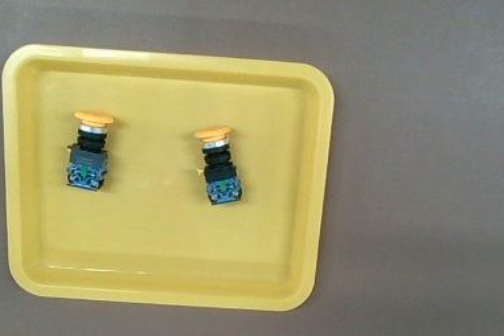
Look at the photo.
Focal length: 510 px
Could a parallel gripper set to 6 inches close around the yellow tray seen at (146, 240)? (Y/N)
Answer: N
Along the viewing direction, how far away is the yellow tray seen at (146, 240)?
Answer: 22.7 inches
